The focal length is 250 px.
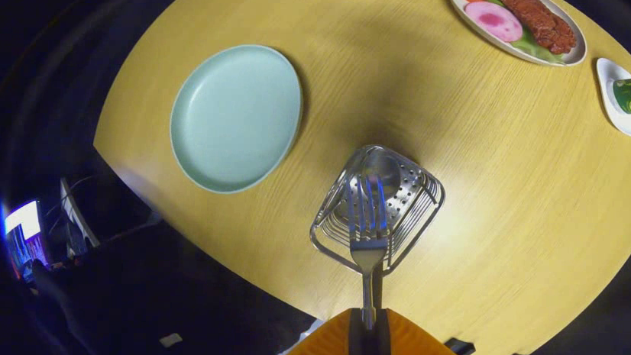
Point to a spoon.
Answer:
[381,170]

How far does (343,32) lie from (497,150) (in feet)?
0.82

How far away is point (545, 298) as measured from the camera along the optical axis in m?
0.18

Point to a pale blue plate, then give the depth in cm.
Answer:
(236,117), 31.6 cm

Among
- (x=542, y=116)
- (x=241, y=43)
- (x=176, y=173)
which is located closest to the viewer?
(x=542, y=116)

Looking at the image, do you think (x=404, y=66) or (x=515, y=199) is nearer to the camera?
(x=515, y=199)

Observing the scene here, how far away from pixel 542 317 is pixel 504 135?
29.9 centimetres

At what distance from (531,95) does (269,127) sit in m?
0.32

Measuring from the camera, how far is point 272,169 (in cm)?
29.2

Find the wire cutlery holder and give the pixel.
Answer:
(412,208)

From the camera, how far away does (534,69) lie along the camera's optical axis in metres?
0.20

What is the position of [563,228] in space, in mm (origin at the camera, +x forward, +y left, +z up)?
(183, -291, -57)

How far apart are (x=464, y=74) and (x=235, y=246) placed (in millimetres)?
394

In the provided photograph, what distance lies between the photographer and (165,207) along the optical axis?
15.53 inches

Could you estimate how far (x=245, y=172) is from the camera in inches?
12.48

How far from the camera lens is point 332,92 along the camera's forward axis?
0.28 metres

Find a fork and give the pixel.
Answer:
[367, 235]

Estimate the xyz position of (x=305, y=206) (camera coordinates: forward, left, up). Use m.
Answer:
(0.300, 0.013, -0.039)

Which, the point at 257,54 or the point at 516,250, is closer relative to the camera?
the point at 516,250

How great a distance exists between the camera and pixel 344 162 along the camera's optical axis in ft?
0.93

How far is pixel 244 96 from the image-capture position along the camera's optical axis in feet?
1.01

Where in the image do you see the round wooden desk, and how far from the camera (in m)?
(526, 198), 0.206 m
